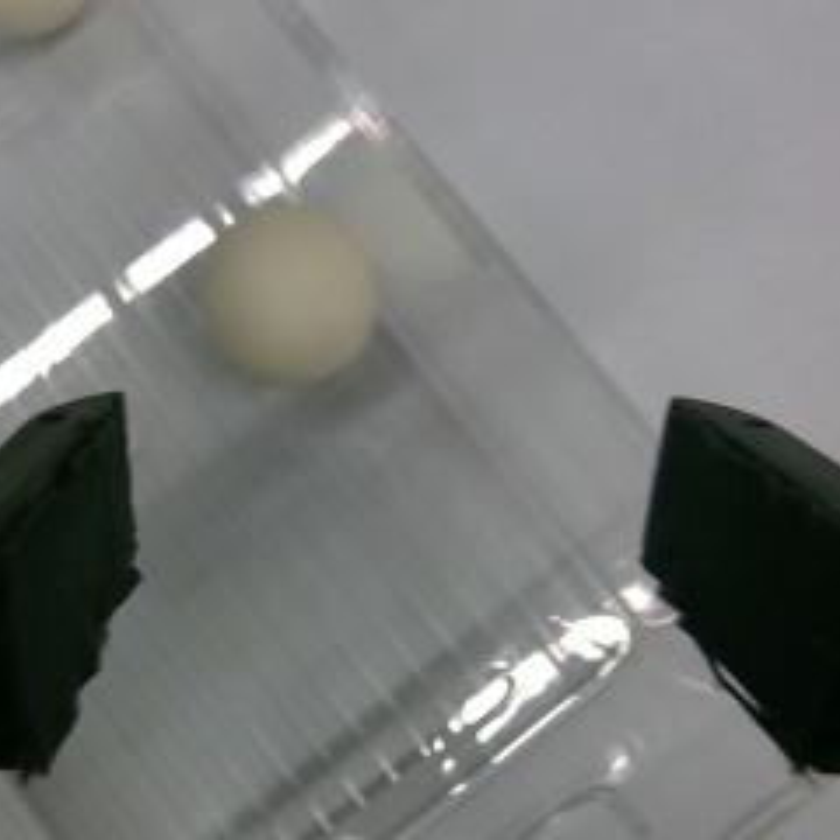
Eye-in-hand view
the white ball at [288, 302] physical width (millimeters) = 41
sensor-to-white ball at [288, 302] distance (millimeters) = 177
